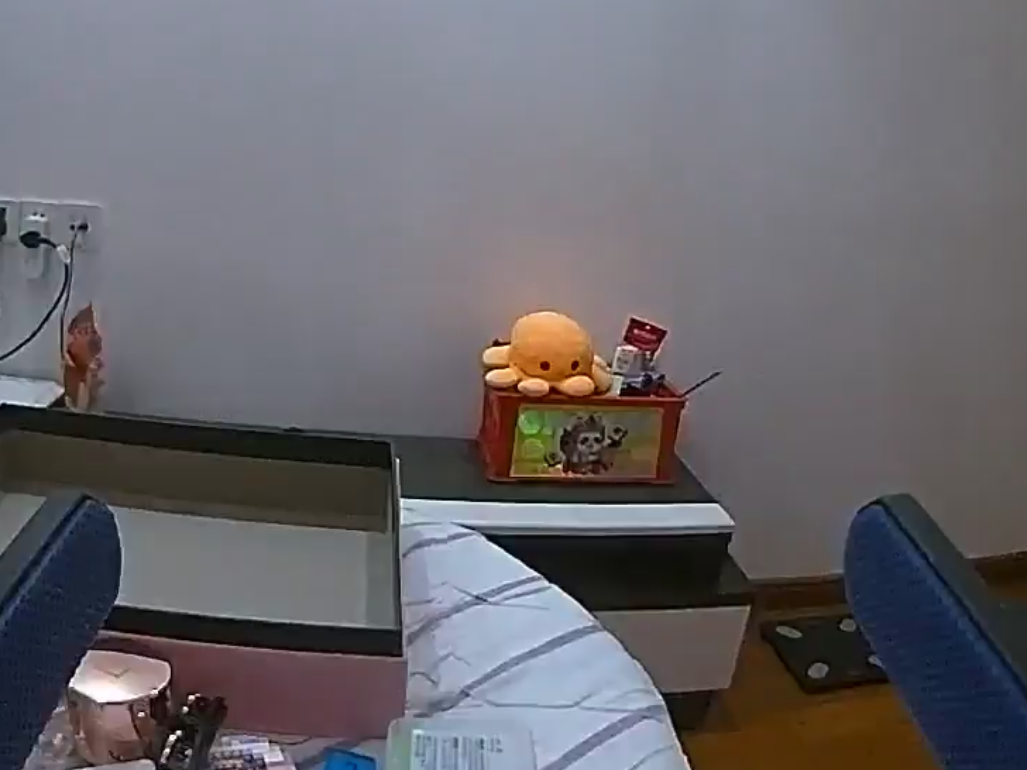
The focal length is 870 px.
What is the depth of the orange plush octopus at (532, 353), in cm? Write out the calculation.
Real size ≈ 19.3 cm
Opposite edges: (484, 353), (596, 353)
Size in pixels = 596 - 484 = 112 px
Distance = focal length · real size / size in pixels = 870 · 19.3 / 112 = 149.9 cm
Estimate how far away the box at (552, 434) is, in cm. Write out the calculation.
Real size ≈ 34.0 cm
Opposite edges: (480, 431), (676, 440)
Size in pixels = √((676 - 480)² + (440 - 431)²) = 196 px
Distance = focal length · real size / size in pixels = 870 · 34.0 / 196 = 150.9 cm
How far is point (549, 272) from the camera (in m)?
1.62
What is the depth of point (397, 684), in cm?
34.4
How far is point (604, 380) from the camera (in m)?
1.48
